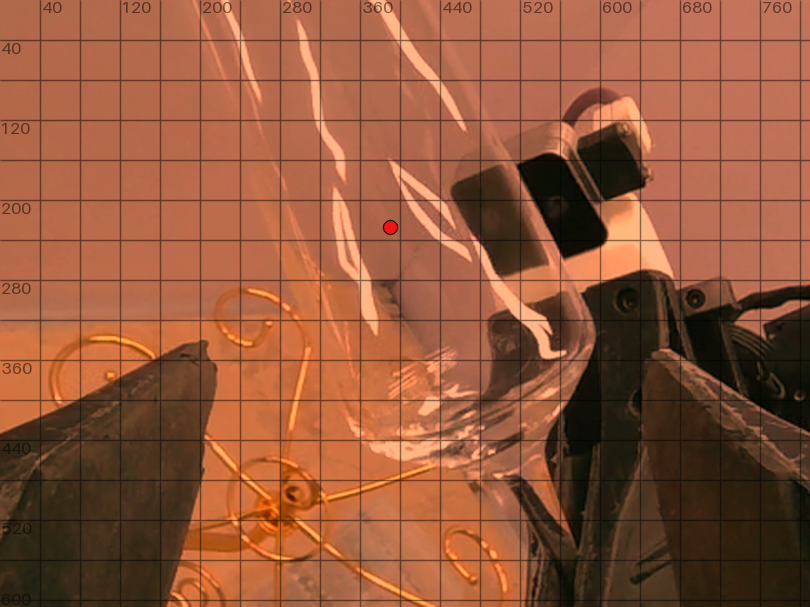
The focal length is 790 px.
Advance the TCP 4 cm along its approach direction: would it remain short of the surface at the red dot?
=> No.
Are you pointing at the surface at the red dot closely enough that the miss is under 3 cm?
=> Yes.
